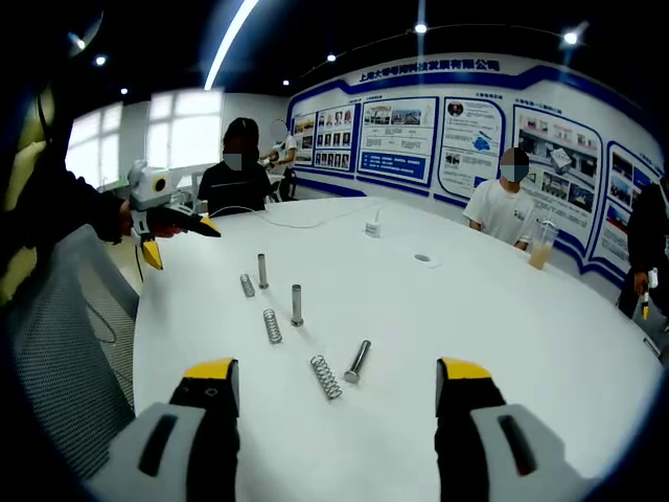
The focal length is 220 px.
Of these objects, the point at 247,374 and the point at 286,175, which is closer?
the point at 247,374

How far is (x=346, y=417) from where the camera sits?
0.545 feet

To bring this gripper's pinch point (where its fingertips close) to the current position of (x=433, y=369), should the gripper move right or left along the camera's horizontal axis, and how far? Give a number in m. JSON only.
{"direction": "right", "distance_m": 0.109}

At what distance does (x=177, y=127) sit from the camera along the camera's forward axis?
283.7 centimetres

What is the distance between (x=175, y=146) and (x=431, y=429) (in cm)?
490.7

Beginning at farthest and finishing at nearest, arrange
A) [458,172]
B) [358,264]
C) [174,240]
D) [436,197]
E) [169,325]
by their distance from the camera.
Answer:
[436,197] → [458,172] → [174,240] → [358,264] → [169,325]

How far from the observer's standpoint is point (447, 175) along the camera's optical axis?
6.349ft

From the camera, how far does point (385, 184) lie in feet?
8.650

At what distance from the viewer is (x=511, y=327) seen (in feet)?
0.924

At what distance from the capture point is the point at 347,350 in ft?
0.810

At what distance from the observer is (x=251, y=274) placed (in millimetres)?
383

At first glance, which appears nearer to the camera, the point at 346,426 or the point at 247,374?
the point at 346,426

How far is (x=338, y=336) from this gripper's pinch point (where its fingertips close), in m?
0.147

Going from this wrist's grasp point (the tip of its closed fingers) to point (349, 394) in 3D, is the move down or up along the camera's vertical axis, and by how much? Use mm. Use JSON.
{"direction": "down", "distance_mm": 75}

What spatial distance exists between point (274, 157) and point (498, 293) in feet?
8.893

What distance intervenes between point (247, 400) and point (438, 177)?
2391 mm

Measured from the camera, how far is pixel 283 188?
2.448 metres

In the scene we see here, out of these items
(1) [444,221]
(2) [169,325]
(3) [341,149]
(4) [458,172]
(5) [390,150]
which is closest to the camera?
(2) [169,325]

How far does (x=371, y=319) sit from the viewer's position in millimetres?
302

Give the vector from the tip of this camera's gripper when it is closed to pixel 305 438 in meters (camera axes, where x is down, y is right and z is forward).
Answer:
(0.094, -0.032, 0.017)

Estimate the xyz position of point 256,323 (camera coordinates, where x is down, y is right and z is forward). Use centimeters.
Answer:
(8.7, -10.9, 27.2)

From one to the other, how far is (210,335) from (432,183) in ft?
7.832

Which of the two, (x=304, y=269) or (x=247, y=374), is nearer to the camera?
(x=247, y=374)

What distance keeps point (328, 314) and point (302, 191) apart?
14.005 ft

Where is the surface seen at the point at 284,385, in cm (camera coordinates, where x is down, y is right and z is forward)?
(12.9, -5.4, 19.4)

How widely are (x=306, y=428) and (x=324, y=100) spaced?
4127mm

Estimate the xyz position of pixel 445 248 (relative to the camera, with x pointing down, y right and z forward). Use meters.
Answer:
(-0.030, 0.318, 0.599)
